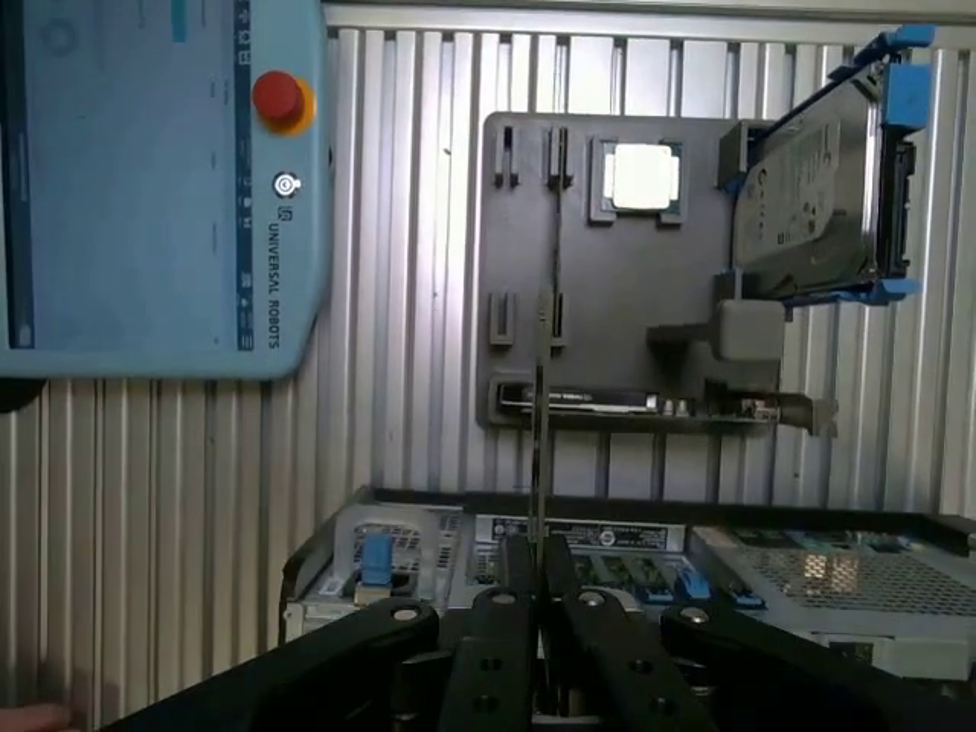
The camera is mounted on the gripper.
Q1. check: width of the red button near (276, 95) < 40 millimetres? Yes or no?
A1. Yes.

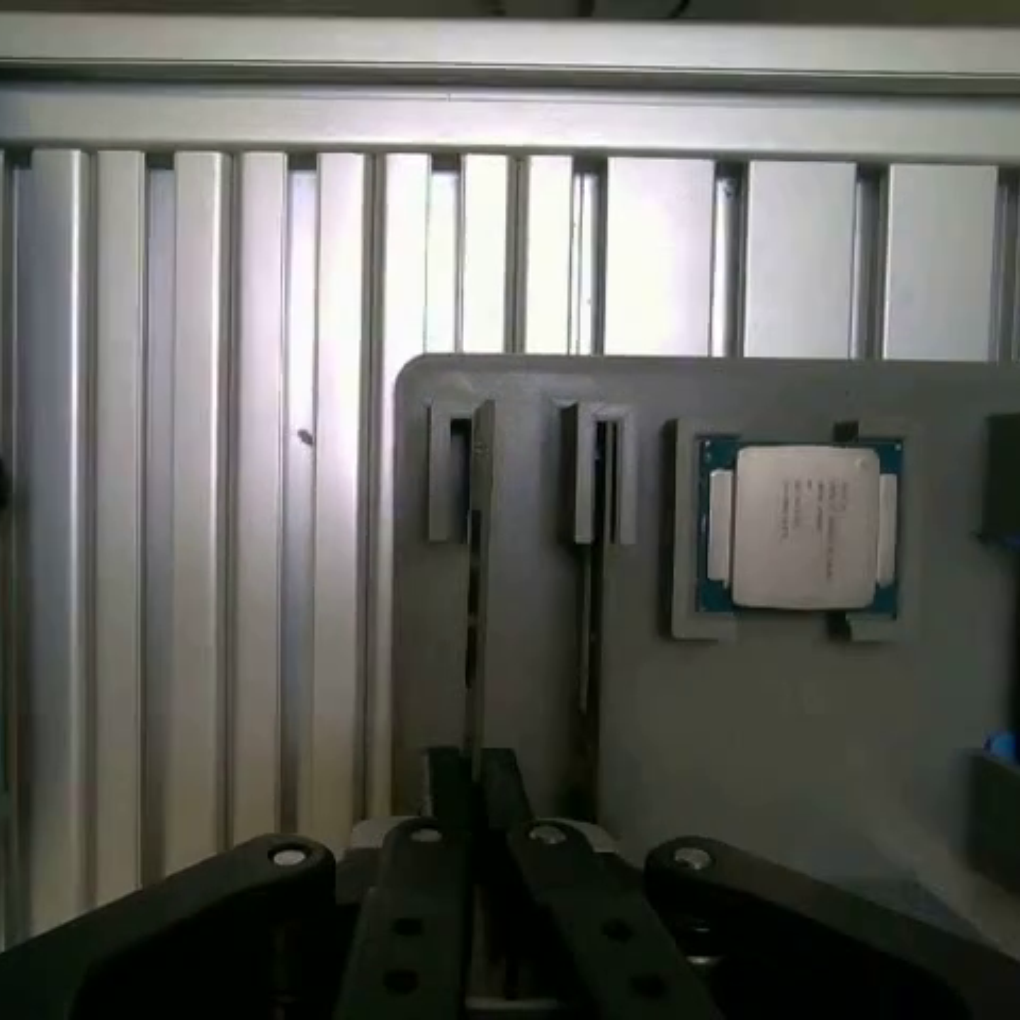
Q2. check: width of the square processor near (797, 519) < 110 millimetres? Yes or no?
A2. Yes.

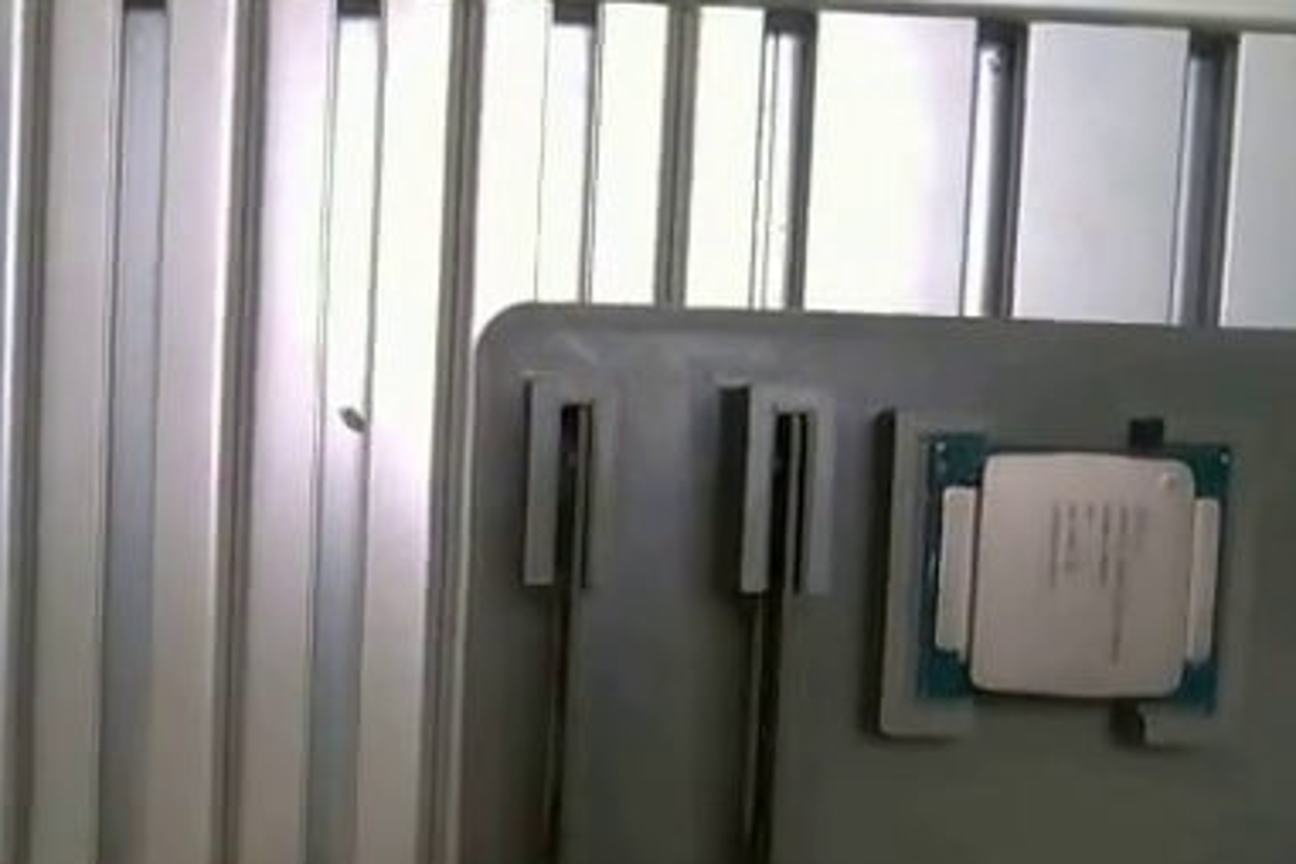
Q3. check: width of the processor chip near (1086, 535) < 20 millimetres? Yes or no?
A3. No.

